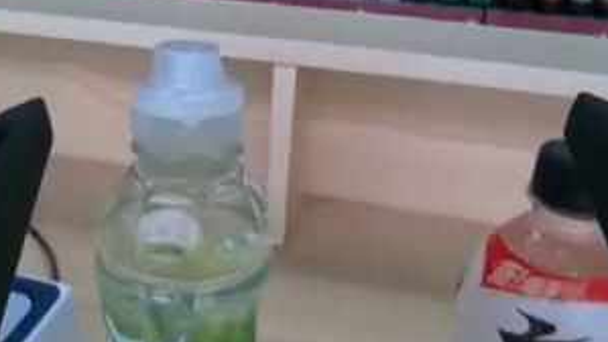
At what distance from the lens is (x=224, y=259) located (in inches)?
10.05

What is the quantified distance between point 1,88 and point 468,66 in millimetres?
507

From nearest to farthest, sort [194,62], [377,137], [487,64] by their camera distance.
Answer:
[194,62] → [487,64] → [377,137]

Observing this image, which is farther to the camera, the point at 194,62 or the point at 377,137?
the point at 377,137

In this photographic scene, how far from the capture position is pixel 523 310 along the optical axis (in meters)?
0.274

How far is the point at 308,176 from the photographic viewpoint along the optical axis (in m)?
0.662

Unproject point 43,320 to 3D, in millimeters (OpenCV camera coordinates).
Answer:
(-149, 86, 375)

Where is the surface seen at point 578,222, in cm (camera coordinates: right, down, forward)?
(11.0, 2.1, 27.3)

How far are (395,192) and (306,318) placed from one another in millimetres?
203

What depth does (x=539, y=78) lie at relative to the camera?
17.67 inches

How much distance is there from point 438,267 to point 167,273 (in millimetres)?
355

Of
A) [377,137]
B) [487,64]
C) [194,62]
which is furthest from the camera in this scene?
[377,137]

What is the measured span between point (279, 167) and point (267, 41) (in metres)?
0.136

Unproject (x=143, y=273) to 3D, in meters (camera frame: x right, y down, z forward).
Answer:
(-0.062, 0.039, 0.252)

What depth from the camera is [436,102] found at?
605mm

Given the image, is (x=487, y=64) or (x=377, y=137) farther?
(x=377, y=137)

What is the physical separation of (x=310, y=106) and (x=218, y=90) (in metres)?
0.384

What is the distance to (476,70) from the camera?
45.8 cm

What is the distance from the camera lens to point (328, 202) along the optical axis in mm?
647

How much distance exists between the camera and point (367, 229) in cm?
60.7

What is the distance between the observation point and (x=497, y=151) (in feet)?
2.012
